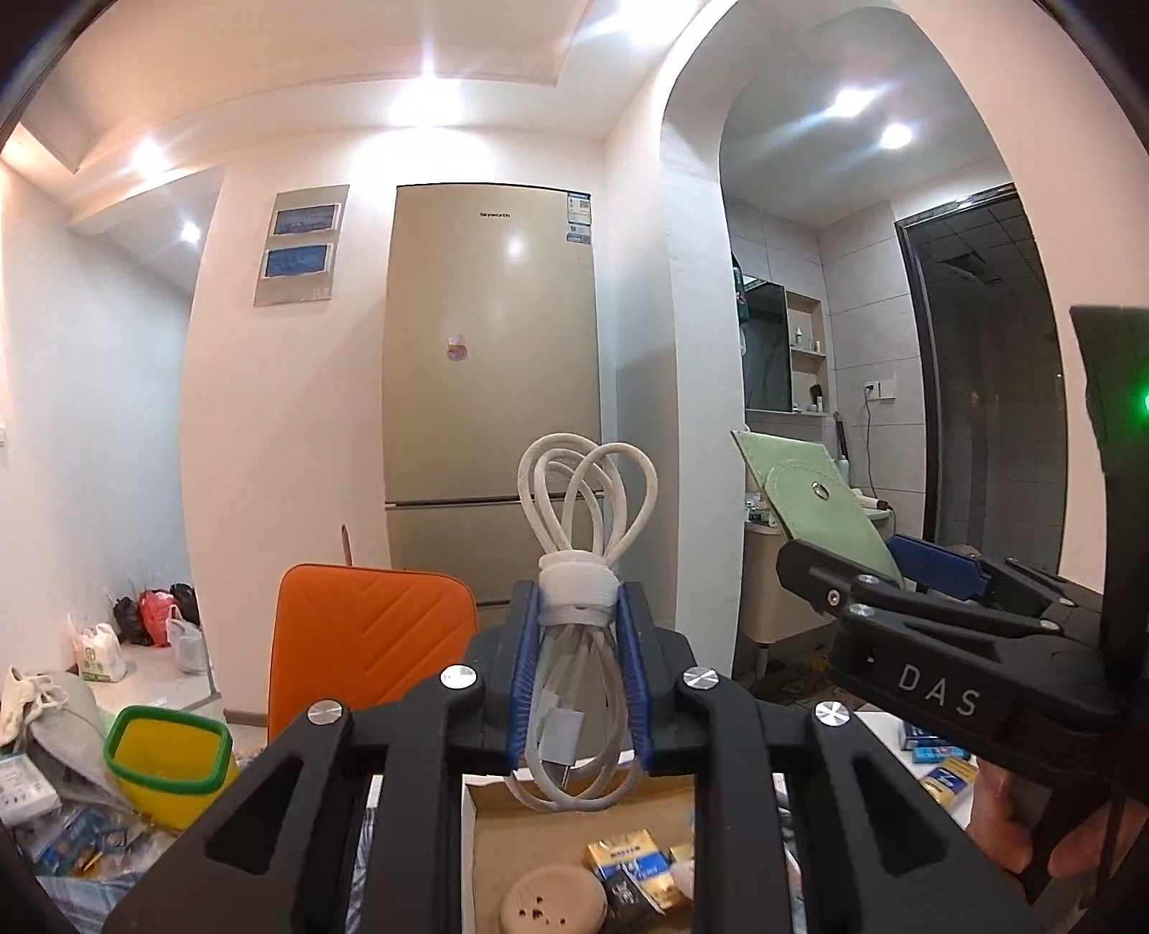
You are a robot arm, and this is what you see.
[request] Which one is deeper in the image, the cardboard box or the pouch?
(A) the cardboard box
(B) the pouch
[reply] A
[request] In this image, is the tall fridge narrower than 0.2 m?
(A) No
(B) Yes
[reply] A
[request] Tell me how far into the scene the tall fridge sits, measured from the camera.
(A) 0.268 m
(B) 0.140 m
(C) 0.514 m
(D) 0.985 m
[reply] D
